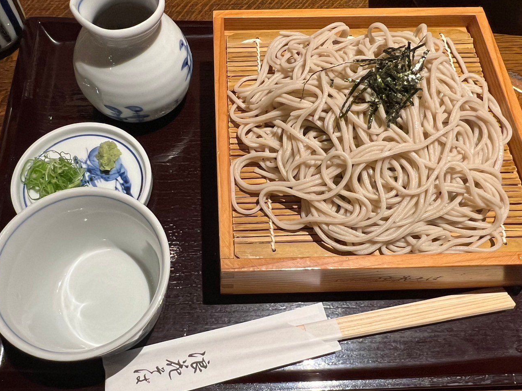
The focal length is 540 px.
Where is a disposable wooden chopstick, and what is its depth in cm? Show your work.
Position in the image: (412, 315)
Edge pixels: (299, 326), (510, 297)
Size in pixels = sqrt((510 - 299)^2 + (326 - 297)^2) = 213 px
Real size ≈ 12.1 cm
Depth = focal length * real size / size in pixels = 540 * 12.1 / 213 = 30.7 cm
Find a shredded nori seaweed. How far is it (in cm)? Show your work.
Position in the image: (387, 82)
Edge pixels: (341, 117), (424, 45)
Size in pixels = sqrt((424 - 341)^2 + (117 - 45)^2) = 110 px
Real size ≈ 6.5 cm
Depth = focal length * real size / size in pixels = 540 * 6.5 / 110 = 31.9 cm
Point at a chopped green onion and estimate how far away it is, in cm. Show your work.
Position in the image: (51, 173)
Edge pixels: (21, 177), (84, 169)
Size in pixels = sqrt((84 - 21)^2 + (177 - 169)^2) = 64 px
Real size ≈ 3.9 cm
Depth = focal length * real size / size in pixels = 540 * 3.9 / 64 = 32.9 cm
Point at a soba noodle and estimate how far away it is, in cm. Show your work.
Position in the image: (378, 160)
Edge pixels: (229, 93), (508, 203)
Size in pixels = sqrt((508 - 229)^2 + (203 - 93)^2) = 300 px
Real size ≈ 17.9 cm
Depth = focal length * real size / size in pixels = 540 * 17.9 / 300 = 32.2 cm
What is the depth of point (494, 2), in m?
0.377
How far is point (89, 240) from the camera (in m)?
0.304
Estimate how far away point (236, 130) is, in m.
0.345
